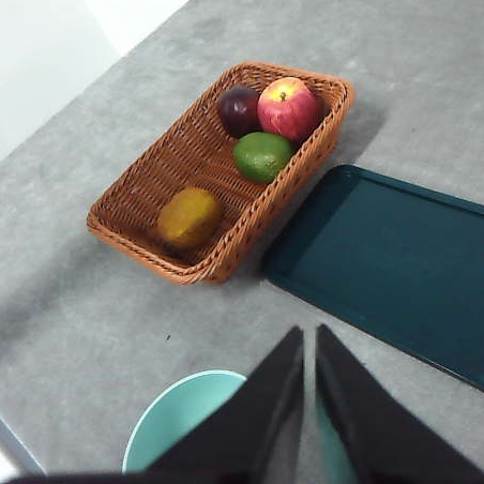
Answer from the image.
I want to touch the red apple @ (288, 107). How should I move, in my own frame (centimetres)?
2.0cm to the left / 0.2cm up / 42.9cm forward.
Which sits nearest the claw tips: the flat dark teal tray @ (427, 275) or the green fruit @ (262, 154)?
The flat dark teal tray.
